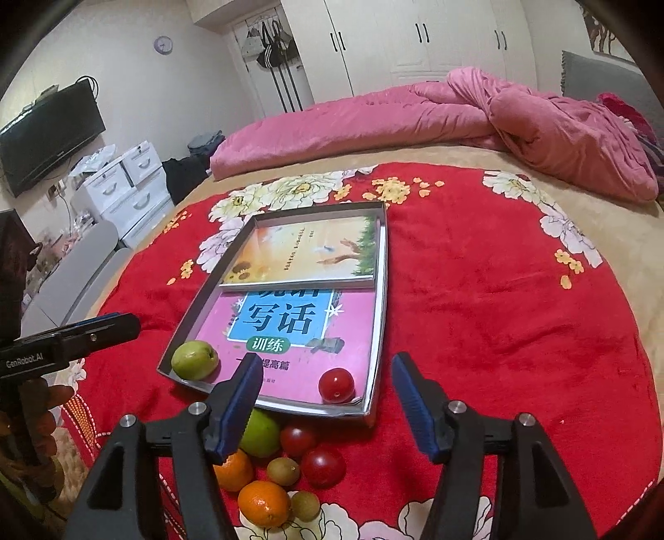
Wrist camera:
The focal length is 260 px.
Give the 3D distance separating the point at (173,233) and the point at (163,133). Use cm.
188.6 cm

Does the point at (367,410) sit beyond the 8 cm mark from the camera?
yes

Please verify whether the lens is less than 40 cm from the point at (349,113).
no

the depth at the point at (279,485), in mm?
154 mm

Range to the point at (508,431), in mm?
62 mm

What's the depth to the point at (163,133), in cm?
153.0 cm

